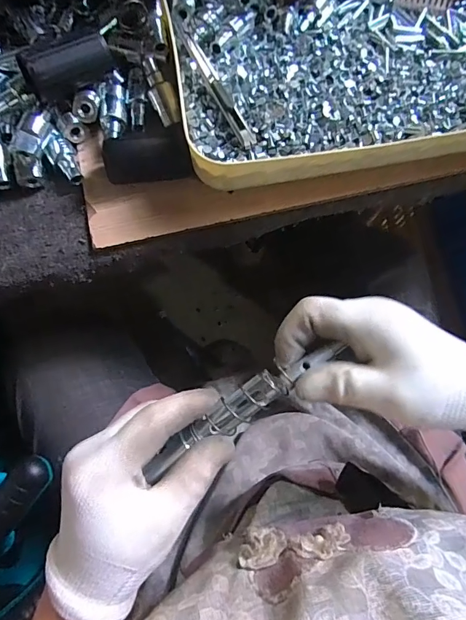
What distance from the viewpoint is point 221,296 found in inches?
36.63

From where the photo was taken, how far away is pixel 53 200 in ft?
1.07

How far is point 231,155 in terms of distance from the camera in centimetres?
29.3

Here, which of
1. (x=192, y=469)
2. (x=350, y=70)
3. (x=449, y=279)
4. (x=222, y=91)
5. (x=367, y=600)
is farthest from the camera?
(x=449, y=279)

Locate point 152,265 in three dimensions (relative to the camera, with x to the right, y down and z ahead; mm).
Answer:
(-185, -102, 917)

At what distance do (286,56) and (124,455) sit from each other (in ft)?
1.09

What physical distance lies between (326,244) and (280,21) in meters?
0.50

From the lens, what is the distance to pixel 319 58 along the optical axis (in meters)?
0.33

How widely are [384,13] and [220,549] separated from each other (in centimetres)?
45.7

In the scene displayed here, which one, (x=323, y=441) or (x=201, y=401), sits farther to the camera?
(x=323, y=441)

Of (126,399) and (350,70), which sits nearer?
(350,70)

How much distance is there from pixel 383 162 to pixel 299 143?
0.213 feet

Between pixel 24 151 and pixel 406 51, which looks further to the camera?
pixel 406 51

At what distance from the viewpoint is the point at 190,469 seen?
22.8cm

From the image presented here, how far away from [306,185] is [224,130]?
7.7cm

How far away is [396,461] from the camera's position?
40.8 cm

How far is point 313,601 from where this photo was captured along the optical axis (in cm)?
18.7

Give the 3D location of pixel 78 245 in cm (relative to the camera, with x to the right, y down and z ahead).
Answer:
(-12.1, -5.1, 31.6)

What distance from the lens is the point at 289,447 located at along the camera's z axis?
43.8cm

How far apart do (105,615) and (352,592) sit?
134 millimetres

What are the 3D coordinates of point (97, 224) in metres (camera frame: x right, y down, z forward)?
(-0.106, -0.067, 0.315)

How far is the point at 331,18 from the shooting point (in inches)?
13.79

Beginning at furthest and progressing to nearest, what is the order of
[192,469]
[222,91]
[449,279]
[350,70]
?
[449,279] > [350,70] > [222,91] > [192,469]
